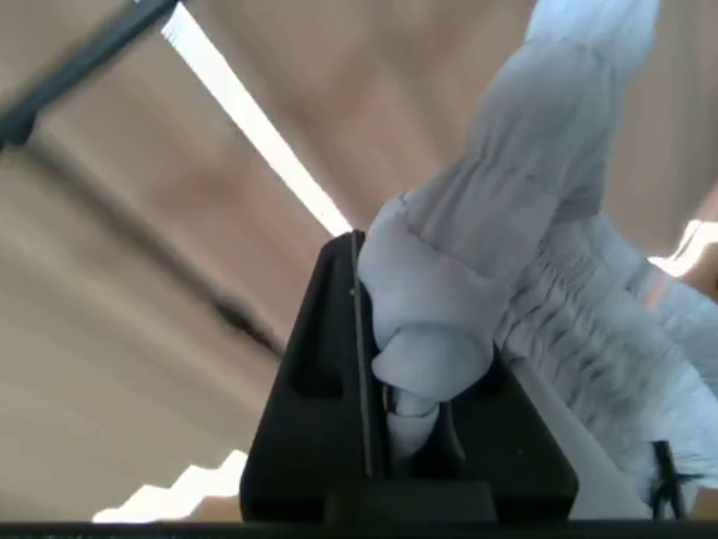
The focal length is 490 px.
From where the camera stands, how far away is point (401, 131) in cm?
73.7

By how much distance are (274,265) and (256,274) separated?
0.04 meters

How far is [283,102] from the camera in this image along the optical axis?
66.8 cm

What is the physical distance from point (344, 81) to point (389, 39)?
80 millimetres

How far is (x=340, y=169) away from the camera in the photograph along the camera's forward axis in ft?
2.50

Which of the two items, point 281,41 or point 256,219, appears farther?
point 256,219

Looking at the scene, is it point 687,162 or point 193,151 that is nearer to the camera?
point 193,151

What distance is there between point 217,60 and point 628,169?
70.2 cm

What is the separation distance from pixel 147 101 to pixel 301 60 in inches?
8.31

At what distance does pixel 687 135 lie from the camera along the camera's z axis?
0.84 m

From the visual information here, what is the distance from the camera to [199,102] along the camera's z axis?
0.64 m

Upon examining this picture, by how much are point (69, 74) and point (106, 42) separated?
0.126 feet

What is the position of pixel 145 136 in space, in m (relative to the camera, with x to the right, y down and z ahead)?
(-0.296, -0.184, 0.660)

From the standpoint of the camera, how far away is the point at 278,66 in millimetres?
635

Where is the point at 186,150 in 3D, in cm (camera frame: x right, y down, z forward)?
(-25.0, -17.2, 68.8)

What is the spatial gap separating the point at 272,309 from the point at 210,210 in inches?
10.05

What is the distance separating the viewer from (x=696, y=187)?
3.055 ft

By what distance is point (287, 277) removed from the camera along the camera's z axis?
0.89 meters

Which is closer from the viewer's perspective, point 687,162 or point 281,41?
point 281,41

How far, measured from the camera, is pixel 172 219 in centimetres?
75.0

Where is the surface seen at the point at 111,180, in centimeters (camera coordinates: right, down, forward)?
(-35.7, -12.9, 68.3)
